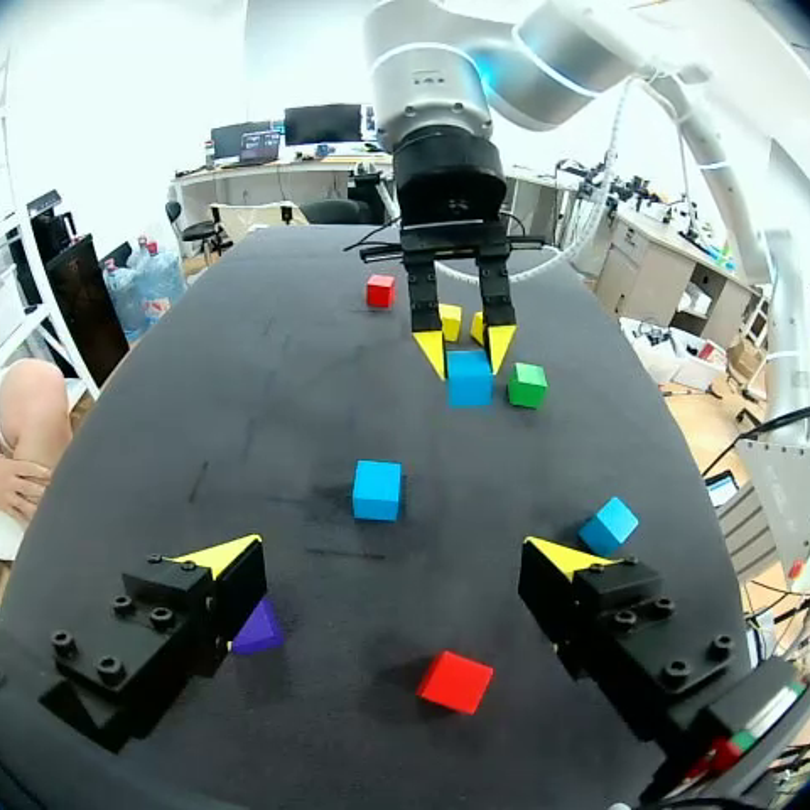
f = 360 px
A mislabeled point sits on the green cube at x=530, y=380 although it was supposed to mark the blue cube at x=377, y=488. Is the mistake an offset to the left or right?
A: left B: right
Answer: B: right
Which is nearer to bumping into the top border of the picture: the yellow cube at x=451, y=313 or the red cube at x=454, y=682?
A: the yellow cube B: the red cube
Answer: A: the yellow cube
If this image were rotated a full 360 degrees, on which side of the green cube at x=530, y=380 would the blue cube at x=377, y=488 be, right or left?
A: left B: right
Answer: A: left
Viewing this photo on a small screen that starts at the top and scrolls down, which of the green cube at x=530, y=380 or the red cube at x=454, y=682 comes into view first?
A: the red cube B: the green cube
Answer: B: the green cube
